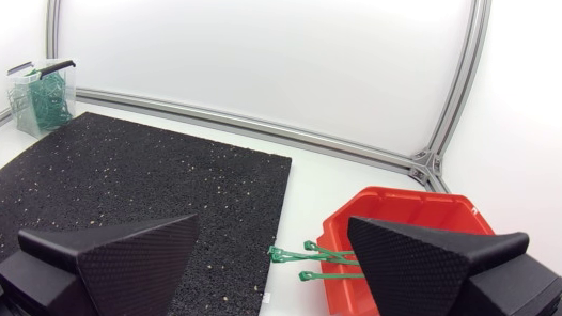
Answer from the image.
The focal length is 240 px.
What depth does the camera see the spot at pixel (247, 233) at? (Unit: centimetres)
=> 32.1 centimetres
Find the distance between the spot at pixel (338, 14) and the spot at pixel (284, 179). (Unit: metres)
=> 0.387 metres
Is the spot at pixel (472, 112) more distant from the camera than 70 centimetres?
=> no
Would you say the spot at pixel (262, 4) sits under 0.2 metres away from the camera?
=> no
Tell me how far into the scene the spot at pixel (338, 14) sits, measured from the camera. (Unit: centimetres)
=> 47.1 centimetres
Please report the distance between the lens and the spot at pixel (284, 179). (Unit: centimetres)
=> 44.6 centimetres
